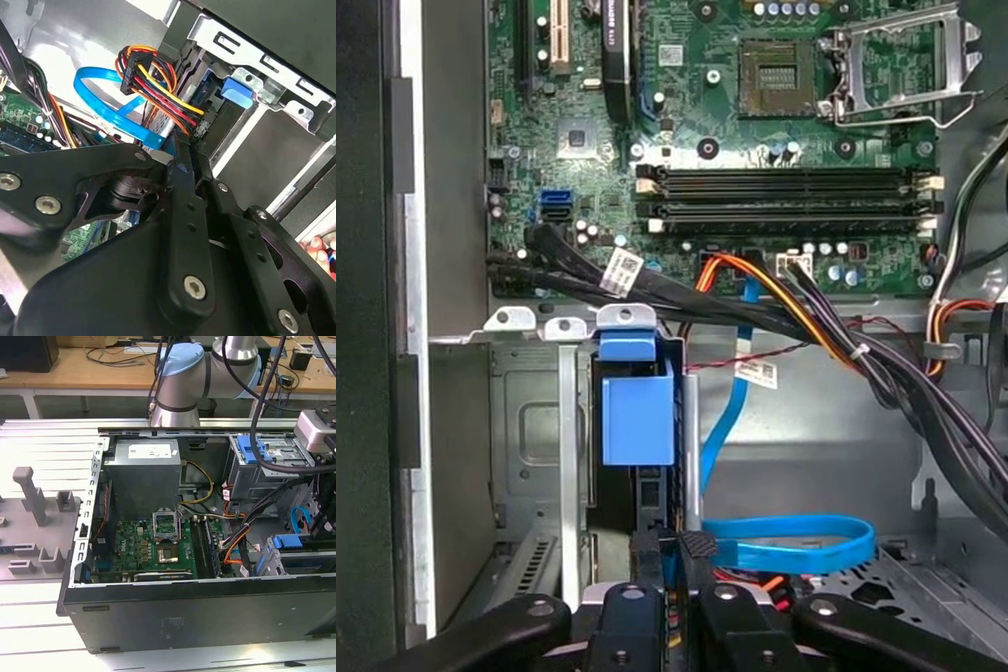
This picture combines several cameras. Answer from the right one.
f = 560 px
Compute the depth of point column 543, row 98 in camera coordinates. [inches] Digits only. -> 11.9
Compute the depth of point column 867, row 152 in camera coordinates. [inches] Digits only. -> 12.3
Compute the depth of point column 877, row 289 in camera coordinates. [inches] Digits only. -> 12.4
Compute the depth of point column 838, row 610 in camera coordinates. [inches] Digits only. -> 4.4
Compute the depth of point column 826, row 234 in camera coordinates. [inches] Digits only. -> 12.1
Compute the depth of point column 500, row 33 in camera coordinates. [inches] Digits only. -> 11.8
